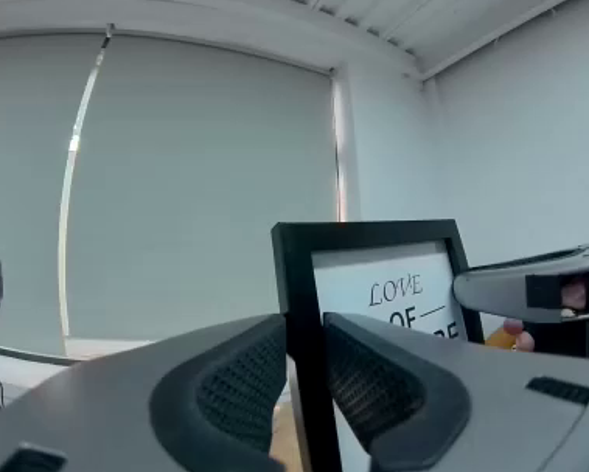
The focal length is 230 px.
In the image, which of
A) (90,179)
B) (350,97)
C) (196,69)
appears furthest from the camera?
(350,97)

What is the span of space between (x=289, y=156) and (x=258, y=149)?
0.258m

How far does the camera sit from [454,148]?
82.45 inches

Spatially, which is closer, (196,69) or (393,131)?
(196,69)

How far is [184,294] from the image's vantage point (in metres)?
1.497

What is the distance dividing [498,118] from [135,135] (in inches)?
123.06

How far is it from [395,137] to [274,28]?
1.470 meters

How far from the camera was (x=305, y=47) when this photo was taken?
1.694m

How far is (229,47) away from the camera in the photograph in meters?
1.566

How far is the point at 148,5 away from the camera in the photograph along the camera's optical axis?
3.587 ft

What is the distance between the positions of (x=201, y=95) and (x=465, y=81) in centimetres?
266.7

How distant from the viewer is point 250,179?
167.7cm

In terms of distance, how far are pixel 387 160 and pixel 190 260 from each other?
5.803ft

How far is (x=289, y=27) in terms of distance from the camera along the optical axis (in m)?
1.512

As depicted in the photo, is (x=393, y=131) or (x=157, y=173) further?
(x=393, y=131)

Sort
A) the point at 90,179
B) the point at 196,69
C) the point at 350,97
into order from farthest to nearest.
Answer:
the point at 350,97 → the point at 196,69 → the point at 90,179

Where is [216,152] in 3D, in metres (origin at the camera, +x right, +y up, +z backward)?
(-0.565, 0.586, -1.576)

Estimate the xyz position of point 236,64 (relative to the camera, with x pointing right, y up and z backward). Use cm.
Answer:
(-50.0, 141.1, -161.5)

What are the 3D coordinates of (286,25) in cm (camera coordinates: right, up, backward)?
(-8.6, 174.2, -149.1)

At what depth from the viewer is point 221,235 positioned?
5.236ft

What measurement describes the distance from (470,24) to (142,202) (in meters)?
3.384

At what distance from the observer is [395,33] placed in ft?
5.742
